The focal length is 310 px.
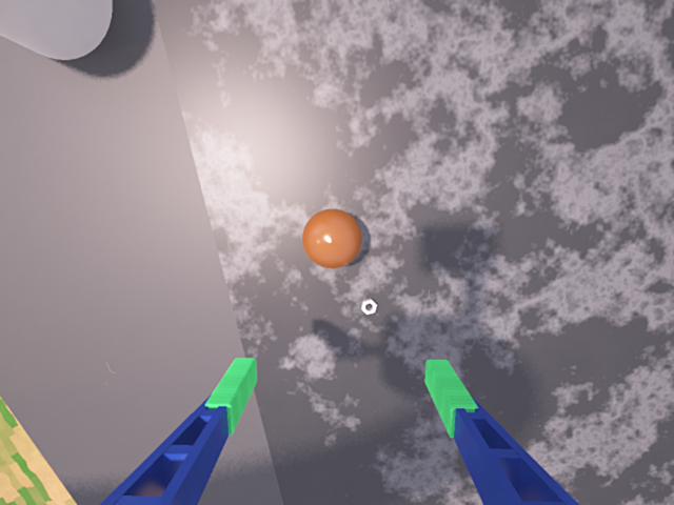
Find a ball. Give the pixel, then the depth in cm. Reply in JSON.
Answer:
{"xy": [332, 238], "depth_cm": 18.4}

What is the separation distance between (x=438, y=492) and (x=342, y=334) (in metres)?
0.166

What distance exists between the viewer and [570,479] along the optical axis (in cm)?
25.7

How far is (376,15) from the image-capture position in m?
0.198

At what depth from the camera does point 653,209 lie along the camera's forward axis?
0.217 m

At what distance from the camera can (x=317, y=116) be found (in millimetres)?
209

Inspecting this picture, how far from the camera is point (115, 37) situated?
20.2 cm

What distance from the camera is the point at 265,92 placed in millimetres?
206

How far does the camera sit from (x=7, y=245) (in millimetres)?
228

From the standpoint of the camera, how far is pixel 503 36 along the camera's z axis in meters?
0.199

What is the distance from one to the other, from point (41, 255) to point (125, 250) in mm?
64

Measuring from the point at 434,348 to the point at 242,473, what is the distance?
195 millimetres

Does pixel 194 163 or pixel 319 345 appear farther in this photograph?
pixel 319 345

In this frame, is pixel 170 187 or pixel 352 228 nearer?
pixel 352 228

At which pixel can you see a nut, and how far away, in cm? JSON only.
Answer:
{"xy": [371, 309], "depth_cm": 23.0}

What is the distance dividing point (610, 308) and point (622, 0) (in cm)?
20.7

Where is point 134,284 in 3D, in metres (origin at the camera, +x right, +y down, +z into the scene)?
(-0.154, 0.024, 0.232)

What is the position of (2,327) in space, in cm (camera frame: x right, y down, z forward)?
(-26.2, 5.9, 24.0)

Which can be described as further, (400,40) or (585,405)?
(585,405)
